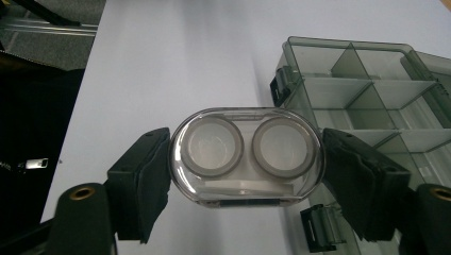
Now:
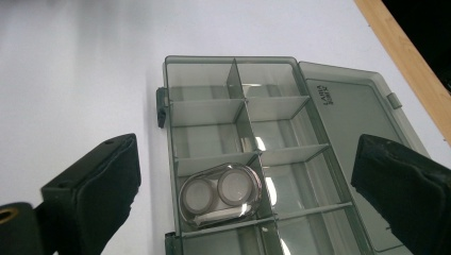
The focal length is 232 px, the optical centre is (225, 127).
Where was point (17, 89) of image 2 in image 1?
[141, 66]
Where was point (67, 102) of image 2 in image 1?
[184, 80]
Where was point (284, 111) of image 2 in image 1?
[400, 98]
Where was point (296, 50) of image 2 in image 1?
hidden
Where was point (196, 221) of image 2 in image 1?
hidden
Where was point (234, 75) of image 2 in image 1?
[350, 60]
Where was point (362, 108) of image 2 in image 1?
out of view
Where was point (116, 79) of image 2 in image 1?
[225, 62]
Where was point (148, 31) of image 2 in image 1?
[246, 22]
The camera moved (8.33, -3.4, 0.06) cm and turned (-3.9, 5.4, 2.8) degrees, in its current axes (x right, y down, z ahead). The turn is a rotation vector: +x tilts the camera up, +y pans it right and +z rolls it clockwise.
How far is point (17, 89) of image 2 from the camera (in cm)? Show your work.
Match in image 1: (141, 66)
Lens distortion: small
Corrected for the turn = (141, 66) rotated by (3.9, -5.4, -2.8) degrees = (110, 51)
Shift in x = 110 - 17 = 93 px
Pixels from centre = 110 - 225 = -115 px
Depth = (focal length * move right - pixels from centre * move ahead) / shift = (232 * 8.33 - (-115) * 0.06) / 93 = (1932.56 - (-6.9)) / 93 = 1939.46 / 93 = 20.9 cm
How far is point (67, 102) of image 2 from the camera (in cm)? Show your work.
Match in image 1: (184, 80)
Lens distortion: small
Corrected for the turn = (184, 80) rotated by (3.9, -5.4, -2.8) degrees = (157, 65)
Shift in x = 157 - 67 = 90 px
Pixels from centre = 157 - 225 = -68 px
Depth = (focal length * move right - pixels from centre * move ahead) / shift = (232 * 8.33 - (-68) * 0.06) / 90 = (1932.56 - (-4.08)) / 90 = 1936.64 / 90 = 21.5 cm
